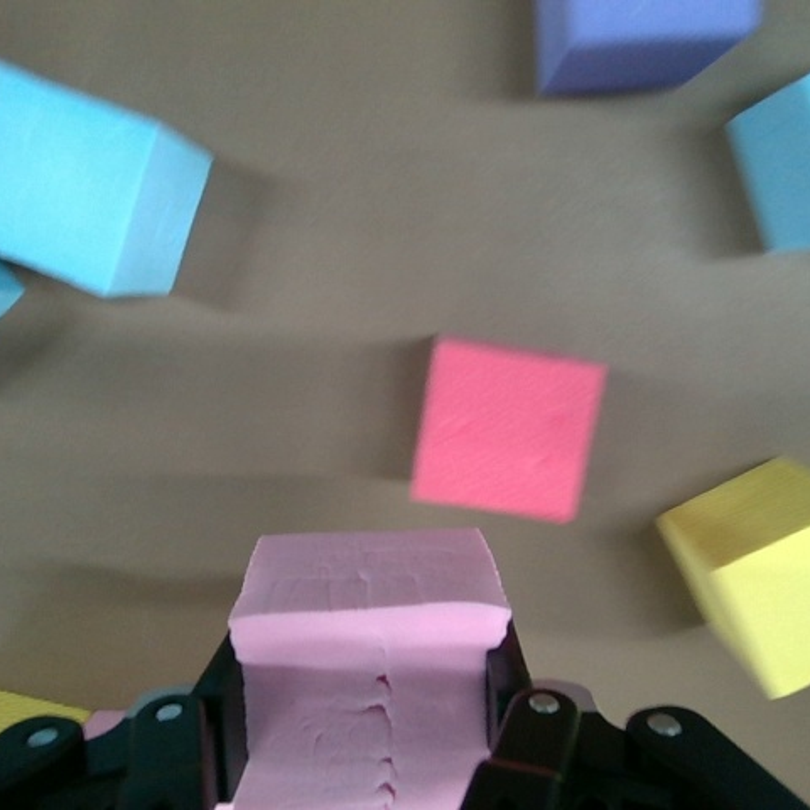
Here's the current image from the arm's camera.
### Trimming the image from the top edge downward, which of the pink block at pixel x=510, y=414 or the yellow cube at pixel x=785, y=556 stays visible longer? Answer in JSON.
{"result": "the yellow cube"}

### Suppose the pink block at pixel x=510, y=414 leans over sideways onto the yellow cube at pixel x=785, y=556. Which side of the pink block at pixel x=510, y=414 should be propped, left or right, camera's view? Answer in JSON.
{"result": "right"}

### After exchanging the two side halves of this picture, would the left half contain the yellow cube at pixel x=785, y=556? Answer in JSON.
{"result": "yes"}

